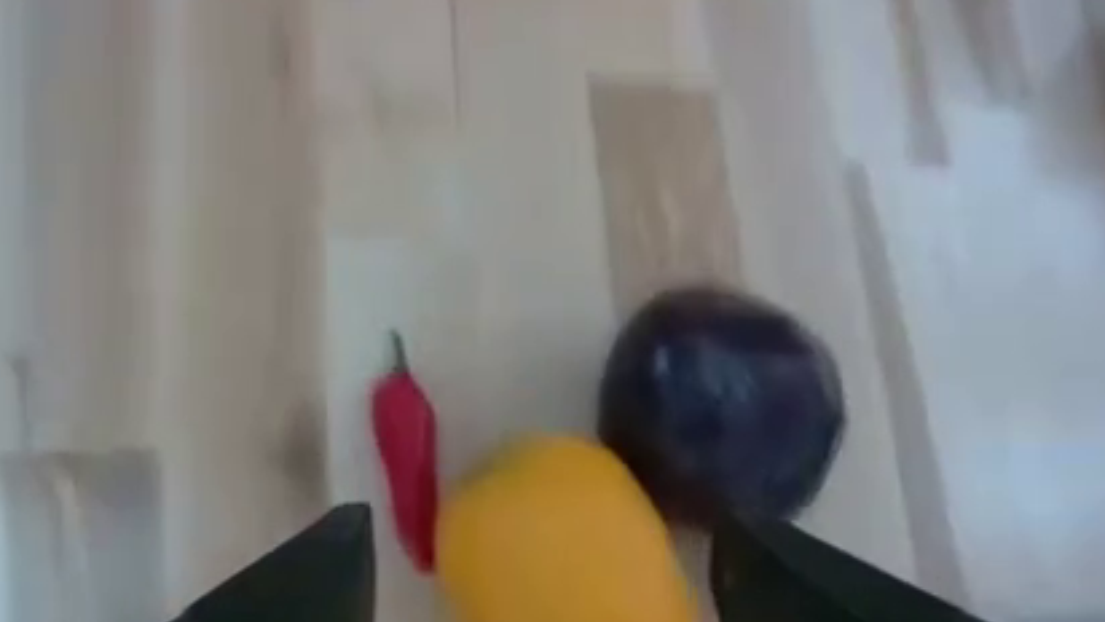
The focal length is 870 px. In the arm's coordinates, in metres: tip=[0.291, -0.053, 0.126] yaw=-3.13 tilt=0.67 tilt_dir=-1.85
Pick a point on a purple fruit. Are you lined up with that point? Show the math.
Purple fruit: at (722, 408)
Where the gripper would land if it went straight down: (398, 603)
Error right in the image ≈ 0.069 m
Error up in the image ≈ 0.043 m
Image right, in the arm's axes = (cos(yaw), sin(yaw)) = (cos(-3.13), sin(-3.13)) = (-1.000, -0.012)
Image up, in the arm's axes = (-sin(yaw), cos(yaw)) = (0.012, -1.000)
Move = error right · image right + error up · image up = 0.069 · (-1.000, -0.012) + 0.043 · (0.012, -1.000) = (-0.068, -0.044) m
New position = tip + move = (0.291, -0.053) + (-0.068, -0.044) = (0.223, -0.097) m
Distance to move = √((-0.068)² + (-0.044)²) = 0.081 m
Lined up (within 0.02 m)? 0.081 ≥ 0.02, so no
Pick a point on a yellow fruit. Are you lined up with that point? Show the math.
Yellow fruit: at (564, 588)
Where the gripper would land if it went straight down: (398, 603)
Error right in the image ≈ 0.029 m
Error up in the image ≈ 0.001 m
Image right, in the arm's axes = (cos(yaw), sin(yaw)) = (cos(-3.13), sin(-3.13)) = (-1.000, -0.012)
Image up, in the arm's axes = (-sin(yaw), cos(yaw)) = (0.012, -1.000)
Move = error right · image right + error up · image up = 0.029 · (-1.000, -0.012) + 0.001 · (0.012, -1.000) = (-0.029, -0.001) m
New position = tip + move = (0.291, -0.053) + (-0.029, -0.001) = (0.262, -0.054) m
Distance to move = √((-0.029)² + (-0.001)²) = 0.029 m
Lined up (within 0.02 m)? 0.029 ≥ 0.02, so no
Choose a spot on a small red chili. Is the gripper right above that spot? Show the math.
Small red chili: at (406, 454)
Where the gripper would land if it went straight down: (398, 603)
Error right in the image ≈ -0.001 m
Error up in the image ≈ 0.038 m
Image right, in the arm's axes = (cos(yaw), sin(yaw)) = (cos(-3.13), sin(-3.13)) = (-1.000, -0.012)
Image up, in the arm's axes = (-sin(yaw), cos(yaw)) = (0.012, -1.000)
Move = error right · image right + error up · image up = -0.001 · (-1.000, -0.012) + 0.038 · (0.012, -1.000) = (0.001, -0.038) m
New position = tip + move = (0.291, -0.053) + (0.001, -0.038) = (0.292, -0.091) m
Distance to move = √(0.001² + (-0.038)²) = 0.038 m
Lined up (within 0.02 m)? 0.038 ≥ 0.02, so no
